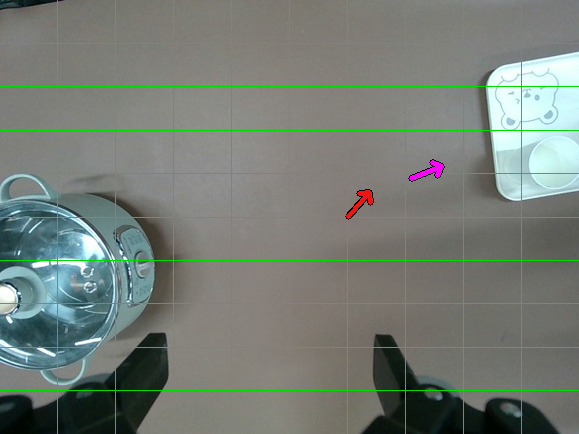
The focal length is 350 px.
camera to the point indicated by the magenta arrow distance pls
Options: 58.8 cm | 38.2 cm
58.8 cm

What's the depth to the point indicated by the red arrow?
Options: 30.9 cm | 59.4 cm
59.4 cm

